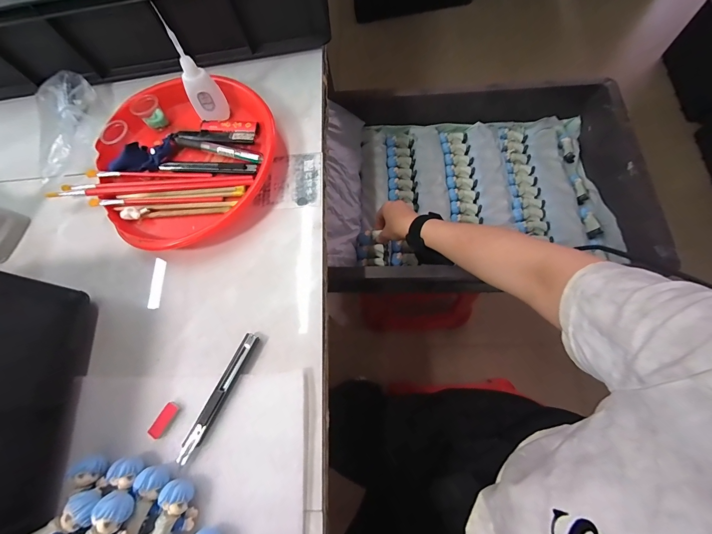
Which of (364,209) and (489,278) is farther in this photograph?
(364,209)

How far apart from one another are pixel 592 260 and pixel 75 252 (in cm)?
59.6

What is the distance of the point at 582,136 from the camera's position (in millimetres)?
646

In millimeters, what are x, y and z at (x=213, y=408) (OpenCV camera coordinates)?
(-146, 144, 312)

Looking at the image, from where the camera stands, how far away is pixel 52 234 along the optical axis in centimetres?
41.0

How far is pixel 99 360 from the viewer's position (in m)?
0.351

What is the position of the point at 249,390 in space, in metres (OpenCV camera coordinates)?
(-0.111, 0.129, 0.319)

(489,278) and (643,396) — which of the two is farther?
(489,278)

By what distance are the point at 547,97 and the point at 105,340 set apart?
849mm

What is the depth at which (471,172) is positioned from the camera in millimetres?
639

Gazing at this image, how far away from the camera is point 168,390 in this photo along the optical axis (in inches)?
12.87

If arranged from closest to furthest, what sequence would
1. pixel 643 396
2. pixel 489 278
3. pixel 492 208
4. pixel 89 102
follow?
pixel 643 396 < pixel 489 278 < pixel 89 102 < pixel 492 208

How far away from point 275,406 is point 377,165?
0.524 m

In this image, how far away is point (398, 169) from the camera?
66.6cm

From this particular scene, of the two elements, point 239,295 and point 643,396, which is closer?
point 643,396

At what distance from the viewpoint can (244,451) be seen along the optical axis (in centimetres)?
30.1

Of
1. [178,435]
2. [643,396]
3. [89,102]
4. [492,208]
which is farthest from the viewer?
[492,208]

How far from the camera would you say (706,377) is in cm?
16.8

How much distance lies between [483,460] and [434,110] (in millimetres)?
654

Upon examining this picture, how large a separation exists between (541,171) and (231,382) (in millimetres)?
671

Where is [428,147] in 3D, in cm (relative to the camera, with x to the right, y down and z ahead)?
(15.7, -26.0, 66.3)

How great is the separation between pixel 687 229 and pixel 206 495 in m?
1.711

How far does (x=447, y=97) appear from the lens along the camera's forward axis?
2.145ft
